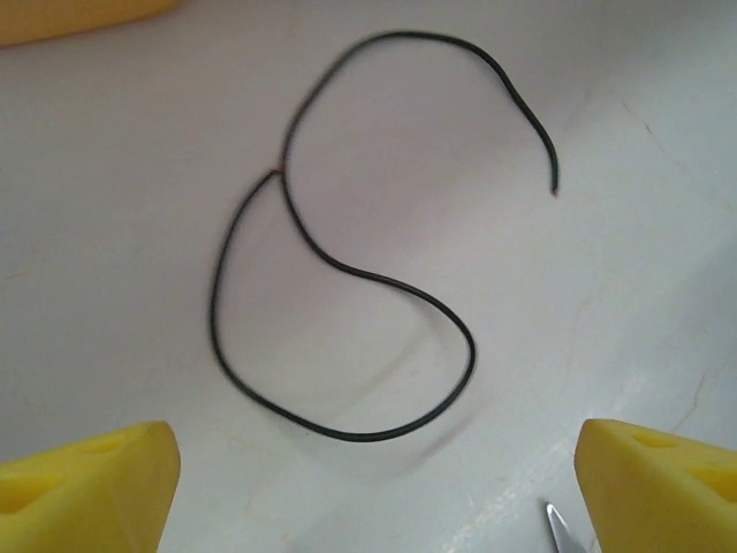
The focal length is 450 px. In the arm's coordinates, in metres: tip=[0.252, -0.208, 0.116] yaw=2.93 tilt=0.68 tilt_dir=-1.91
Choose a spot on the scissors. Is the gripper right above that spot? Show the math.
Scissors: pixel (555, 524)
Spot straight below the gripper: (353, 411)
Error right in the picture ≈ 0.084 m
Error up in the picture ≈ -0.048 m
Picture right, in the arm's axes = (cos(yaw), sin(yaw)) = (cos(2.93), sin(2.93)) = (-0.978, 0.210)
Picture up, in the arm's axes = (-sin(yaw), cos(yaw)) = (-0.210, -0.978)
Move = error right × picture right + error up × picture up = 0.084 × (-0.978, 0.210) + (-0.048) × (-0.210, -0.978) = (-0.072, 0.065) m
Target = tip + move = (0.252, -0.208) + (-0.072, 0.065) = (0.180, -0.143) m
Length of the move = √((-0.072)² + 0.065²) = 0.097 m
Lined up (within 0.02 m)? 0.097 ≥ 0.02, so no
